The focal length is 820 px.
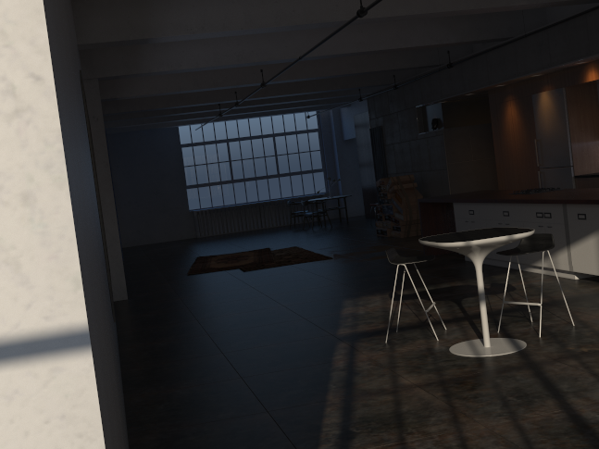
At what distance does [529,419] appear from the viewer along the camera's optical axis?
494 centimetres

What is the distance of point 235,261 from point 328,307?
271 inches

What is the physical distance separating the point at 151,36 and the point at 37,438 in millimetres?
9026

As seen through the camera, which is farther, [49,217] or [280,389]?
[280,389]

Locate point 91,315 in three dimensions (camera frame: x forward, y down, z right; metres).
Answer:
(1.53, 0.17, -0.39)

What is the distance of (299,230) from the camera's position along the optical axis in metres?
23.3

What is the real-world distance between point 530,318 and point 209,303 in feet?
16.0

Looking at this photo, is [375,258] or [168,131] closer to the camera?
[375,258]

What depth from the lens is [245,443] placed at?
201 inches

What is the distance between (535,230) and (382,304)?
2.24 metres

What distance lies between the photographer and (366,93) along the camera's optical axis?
2139cm

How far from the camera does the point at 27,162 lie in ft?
4.22

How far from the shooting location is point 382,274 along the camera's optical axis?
12080 millimetres

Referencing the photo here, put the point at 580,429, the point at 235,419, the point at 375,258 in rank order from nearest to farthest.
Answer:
1. the point at 580,429
2. the point at 235,419
3. the point at 375,258

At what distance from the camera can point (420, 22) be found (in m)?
13.7

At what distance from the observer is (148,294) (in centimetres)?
1304

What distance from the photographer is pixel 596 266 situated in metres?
9.09

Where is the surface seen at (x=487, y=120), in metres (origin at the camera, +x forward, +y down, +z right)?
(16.88, -2.12, 3.83)

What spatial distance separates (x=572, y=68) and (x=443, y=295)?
16.8 ft

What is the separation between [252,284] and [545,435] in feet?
27.5

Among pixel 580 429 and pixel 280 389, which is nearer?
pixel 580 429

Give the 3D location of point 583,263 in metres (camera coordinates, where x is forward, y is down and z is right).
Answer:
(9.33, 0.44, 3.19)

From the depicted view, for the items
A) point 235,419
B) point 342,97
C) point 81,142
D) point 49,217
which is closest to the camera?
point 49,217
